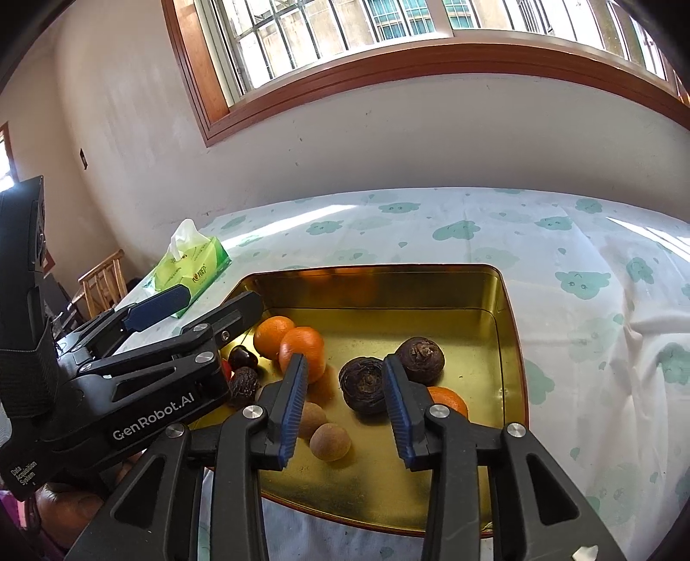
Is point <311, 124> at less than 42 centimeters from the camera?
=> No.
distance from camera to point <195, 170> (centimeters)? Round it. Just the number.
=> 80
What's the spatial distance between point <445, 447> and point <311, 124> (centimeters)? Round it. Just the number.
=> 68
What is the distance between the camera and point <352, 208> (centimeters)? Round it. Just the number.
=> 45
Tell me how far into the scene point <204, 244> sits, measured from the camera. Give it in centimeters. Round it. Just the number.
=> 36
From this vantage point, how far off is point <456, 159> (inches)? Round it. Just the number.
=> 19
